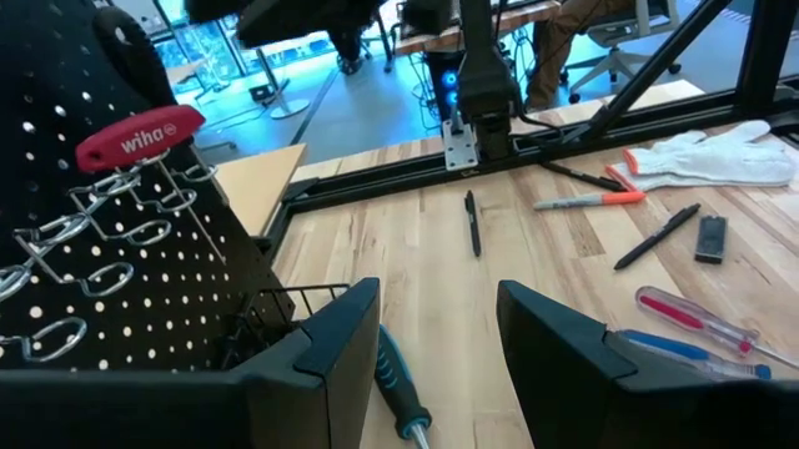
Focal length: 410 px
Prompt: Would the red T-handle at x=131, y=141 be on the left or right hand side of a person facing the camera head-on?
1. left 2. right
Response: 2

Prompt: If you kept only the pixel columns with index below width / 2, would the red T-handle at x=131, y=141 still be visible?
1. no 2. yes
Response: 2

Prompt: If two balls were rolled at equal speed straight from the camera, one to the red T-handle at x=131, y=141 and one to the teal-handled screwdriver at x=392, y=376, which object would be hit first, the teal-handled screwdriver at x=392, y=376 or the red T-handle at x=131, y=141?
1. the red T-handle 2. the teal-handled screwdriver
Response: 1

